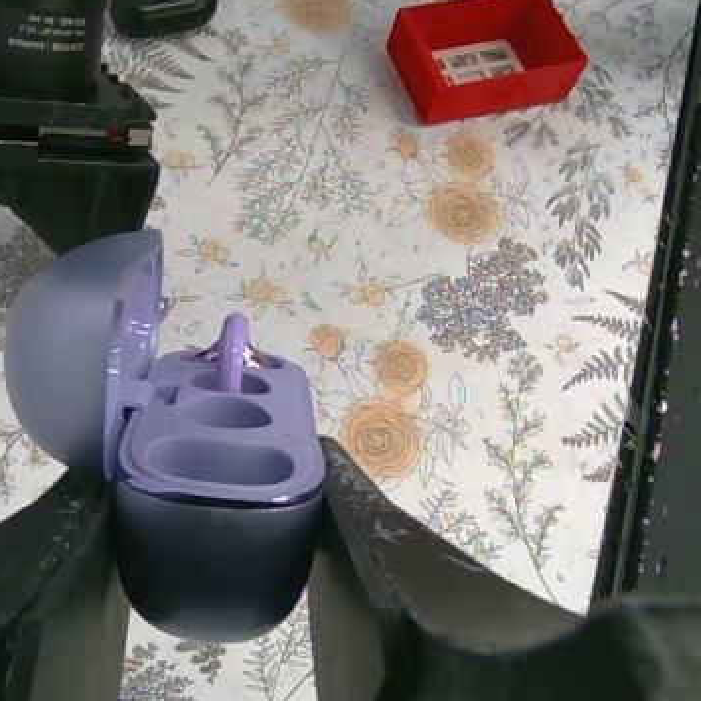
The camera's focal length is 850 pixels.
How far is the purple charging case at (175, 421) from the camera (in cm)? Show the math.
True size ≈ 5.9 cm
Opposite edges: (71, 252), (291, 608)
Size in pixels = √((291 - 71)² + (608 - 252)²) = 418 px
Depth = focal length × true size / size in pixels = 850 × 5.9 / 418 = 12.0 cm
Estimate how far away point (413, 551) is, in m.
0.091
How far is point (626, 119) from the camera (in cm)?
51.8
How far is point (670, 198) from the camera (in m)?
0.500
